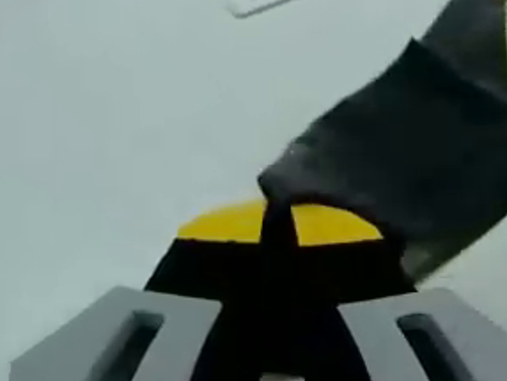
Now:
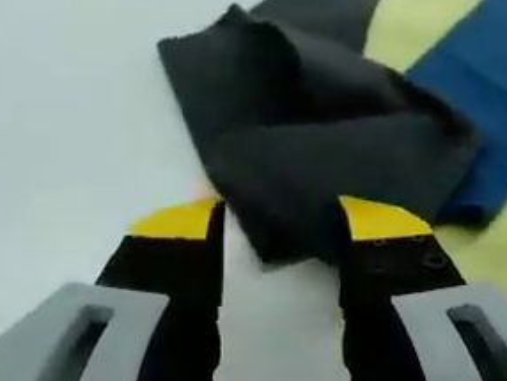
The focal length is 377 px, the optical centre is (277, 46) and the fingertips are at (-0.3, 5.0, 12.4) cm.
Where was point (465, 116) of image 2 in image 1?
out of view
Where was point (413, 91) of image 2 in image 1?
out of view
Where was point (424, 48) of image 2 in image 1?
out of view
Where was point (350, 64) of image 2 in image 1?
[503, 81]
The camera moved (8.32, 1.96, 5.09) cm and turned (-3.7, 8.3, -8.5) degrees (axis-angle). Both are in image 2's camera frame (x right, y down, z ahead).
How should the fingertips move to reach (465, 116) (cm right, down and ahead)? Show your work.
Same point in image 1: out of view, so can't triangulate
Depth ~ 16.5 cm
Right of the camera ~ 9.1 cm
Down from the camera ~ 3.4 cm
From the fingertips = (right, down, depth) - fingertips = (9.1, 3.4, 16.5) - (-0.3, 5.0, 12.4) = (9.4, -1.6, 4.1) cm
If I closed now, would that point be between the fingertips? no
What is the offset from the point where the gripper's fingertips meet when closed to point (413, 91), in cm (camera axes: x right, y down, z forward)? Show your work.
Same point in image 1: out of view, so can't triangulate
Depth ~ 17.4 cm
Right of the camera ~ 6.6 cm
Down from the camera ~ 2.2 cm
From the fingertips = (right, down, depth) - fingertips = (6.6, 2.2, 17.4) - (-0.3, 5.0, 12.4) = (6.9, -2.8, 5.0) cm
If I closed now, would that point be between the fingertips? no
